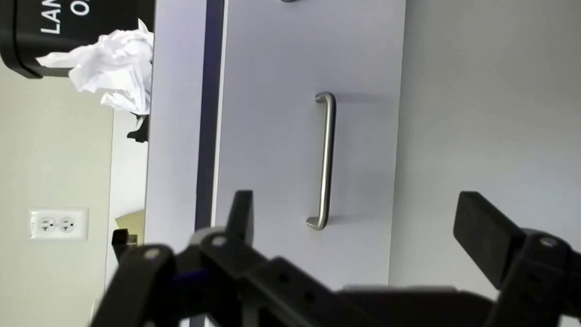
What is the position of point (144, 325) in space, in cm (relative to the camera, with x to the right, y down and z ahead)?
(-3.2, 3.6, 8.3)

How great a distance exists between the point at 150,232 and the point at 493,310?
0.247 m

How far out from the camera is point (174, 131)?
281 mm

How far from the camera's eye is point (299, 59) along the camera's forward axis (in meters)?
0.295

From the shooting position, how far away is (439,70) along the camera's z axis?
1.313 feet

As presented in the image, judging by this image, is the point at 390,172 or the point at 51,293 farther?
the point at 51,293

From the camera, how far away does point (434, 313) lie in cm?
8.9

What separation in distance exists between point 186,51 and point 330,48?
4.43 inches

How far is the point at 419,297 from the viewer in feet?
0.311

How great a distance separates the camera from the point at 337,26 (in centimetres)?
30.4

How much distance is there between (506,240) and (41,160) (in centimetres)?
91.9

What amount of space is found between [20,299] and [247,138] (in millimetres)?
826

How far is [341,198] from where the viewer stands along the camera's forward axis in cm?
30.6

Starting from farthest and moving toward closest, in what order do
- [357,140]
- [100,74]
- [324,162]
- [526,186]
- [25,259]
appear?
[25,259]
[526,186]
[100,74]
[357,140]
[324,162]

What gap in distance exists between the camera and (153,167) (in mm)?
278

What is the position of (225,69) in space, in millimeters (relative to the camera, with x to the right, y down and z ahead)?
(-49, -70, 280)

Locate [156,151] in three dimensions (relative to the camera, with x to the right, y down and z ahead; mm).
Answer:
(-100, -9, 278)

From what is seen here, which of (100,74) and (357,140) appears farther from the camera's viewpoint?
(100,74)

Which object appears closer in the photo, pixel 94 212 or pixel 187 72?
pixel 187 72

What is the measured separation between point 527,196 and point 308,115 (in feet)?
1.047

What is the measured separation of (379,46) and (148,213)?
22.8 centimetres

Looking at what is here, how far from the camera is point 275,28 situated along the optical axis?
0.949ft

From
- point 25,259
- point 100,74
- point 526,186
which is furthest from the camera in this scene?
point 25,259
